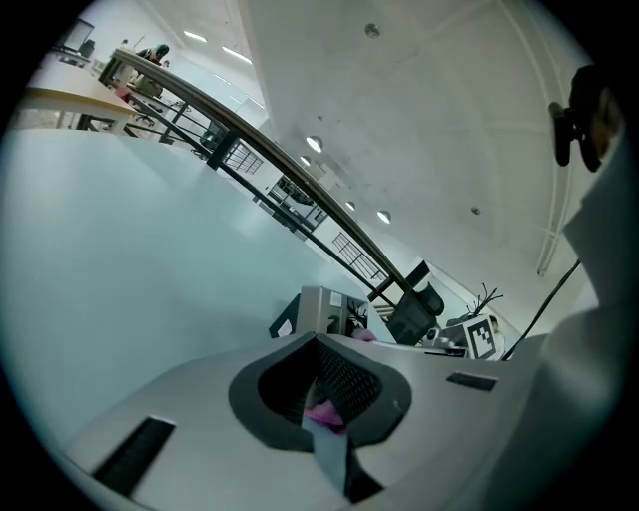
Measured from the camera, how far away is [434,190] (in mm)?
2773

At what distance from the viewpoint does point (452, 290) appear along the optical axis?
12.654 feet

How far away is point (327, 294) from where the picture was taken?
166 millimetres

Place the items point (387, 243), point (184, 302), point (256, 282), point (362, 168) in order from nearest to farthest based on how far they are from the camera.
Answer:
point (184, 302) → point (256, 282) → point (362, 168) → point (387, 243)

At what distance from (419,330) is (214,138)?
455.2 cm

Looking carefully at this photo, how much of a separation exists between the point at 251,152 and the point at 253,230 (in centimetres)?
545.2

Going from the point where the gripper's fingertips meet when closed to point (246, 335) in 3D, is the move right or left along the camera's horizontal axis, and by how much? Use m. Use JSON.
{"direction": "left", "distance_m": 0.095}

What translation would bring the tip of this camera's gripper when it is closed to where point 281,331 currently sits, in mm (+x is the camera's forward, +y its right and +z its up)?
(69, -57, -45)

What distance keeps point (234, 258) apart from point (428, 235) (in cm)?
516.3

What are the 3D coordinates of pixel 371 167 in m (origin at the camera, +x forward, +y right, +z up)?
(3.790, 1.490, 2.507)

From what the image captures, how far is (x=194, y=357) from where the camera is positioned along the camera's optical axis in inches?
3.76

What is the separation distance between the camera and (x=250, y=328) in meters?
0.17

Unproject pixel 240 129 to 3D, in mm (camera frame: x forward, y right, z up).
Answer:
(531, -368, 589)

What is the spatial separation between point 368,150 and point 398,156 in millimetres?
857

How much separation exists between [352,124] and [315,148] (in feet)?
3.61

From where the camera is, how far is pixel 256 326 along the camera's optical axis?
17.9 cm

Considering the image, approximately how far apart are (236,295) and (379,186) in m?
4.96

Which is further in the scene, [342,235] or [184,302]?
[342,235]

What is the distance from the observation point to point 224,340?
0.13 metres

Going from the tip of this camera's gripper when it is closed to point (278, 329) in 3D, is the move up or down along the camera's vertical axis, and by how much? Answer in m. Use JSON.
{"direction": "down", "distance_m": 0.044}

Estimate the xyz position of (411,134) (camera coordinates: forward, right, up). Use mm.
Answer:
(2159, 1779, 2337)

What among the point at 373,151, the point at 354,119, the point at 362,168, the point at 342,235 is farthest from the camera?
the point at 342,235

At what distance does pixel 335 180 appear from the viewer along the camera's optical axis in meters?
5.59

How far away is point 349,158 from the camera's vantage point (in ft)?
13.50

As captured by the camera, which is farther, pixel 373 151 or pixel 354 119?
pixel 373 151

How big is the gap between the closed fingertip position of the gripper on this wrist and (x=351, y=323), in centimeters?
10.7

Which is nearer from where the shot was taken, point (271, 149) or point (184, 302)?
point (184, 302)
